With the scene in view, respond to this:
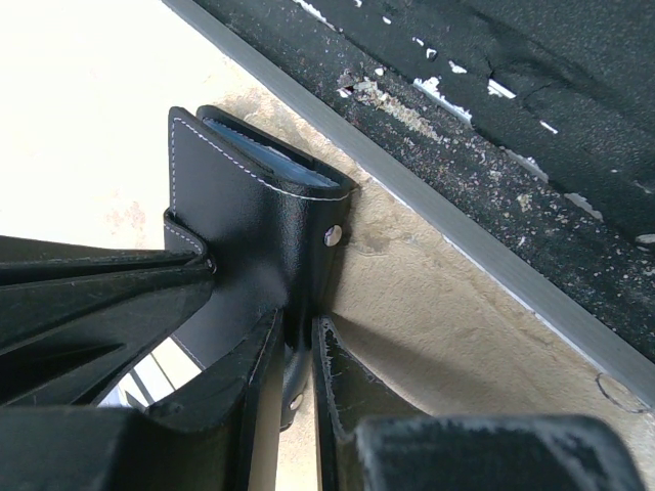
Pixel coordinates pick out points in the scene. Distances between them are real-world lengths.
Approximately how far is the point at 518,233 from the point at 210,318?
0.368 ft

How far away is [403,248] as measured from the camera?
0.396ft

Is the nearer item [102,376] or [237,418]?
[237,418]

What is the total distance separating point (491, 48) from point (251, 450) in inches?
3.51

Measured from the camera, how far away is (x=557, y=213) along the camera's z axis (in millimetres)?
109

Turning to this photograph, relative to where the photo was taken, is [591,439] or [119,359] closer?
[591,439]

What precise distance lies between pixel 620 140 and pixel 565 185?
0.012 m

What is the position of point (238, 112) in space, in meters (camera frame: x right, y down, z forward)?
(-0.031, -0.046, 0.152)

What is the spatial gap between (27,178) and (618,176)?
0.395m

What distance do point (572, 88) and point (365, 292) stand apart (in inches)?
3.00

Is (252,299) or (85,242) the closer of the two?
(252,299)

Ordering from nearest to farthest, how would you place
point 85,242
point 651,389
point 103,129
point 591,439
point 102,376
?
point 591,439, point 651,389, point 102,376, point 103,129, point 85,242

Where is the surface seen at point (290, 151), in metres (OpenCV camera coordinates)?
(-0.011, -0.028, 0.134)

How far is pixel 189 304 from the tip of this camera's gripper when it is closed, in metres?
0.038

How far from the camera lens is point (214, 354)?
0.561ft

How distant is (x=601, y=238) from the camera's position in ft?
0.340

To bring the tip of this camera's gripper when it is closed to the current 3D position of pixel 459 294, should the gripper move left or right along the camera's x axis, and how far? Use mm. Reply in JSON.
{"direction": "right", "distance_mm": 44}

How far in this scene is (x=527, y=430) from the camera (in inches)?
1.29

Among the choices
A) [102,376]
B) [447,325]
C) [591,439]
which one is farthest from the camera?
[102,376]

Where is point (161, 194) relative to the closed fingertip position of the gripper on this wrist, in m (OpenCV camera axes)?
(-0.068, -0.049, 0.056)

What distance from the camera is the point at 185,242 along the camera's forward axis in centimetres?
16.0

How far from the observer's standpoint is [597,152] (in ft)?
0.266

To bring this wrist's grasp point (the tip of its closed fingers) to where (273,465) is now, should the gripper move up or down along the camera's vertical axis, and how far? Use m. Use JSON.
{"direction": "down", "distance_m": 0.031}

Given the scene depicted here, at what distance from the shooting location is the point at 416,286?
0.399ft

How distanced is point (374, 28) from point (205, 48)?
0.076 m

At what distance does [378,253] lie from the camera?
0.417ft

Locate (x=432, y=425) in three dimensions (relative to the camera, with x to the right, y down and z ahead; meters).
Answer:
(0.008, 0.014, 0.033)
